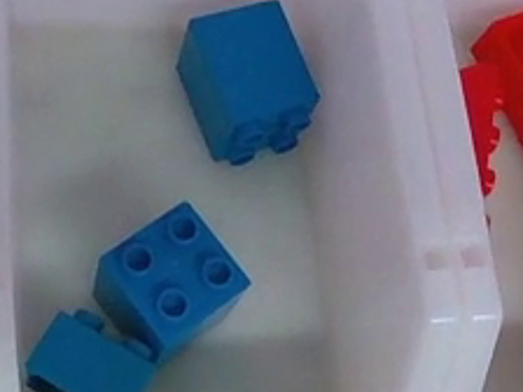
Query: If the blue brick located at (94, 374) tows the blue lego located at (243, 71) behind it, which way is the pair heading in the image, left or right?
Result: Left
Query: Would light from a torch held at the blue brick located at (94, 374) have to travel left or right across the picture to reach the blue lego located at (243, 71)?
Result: Right
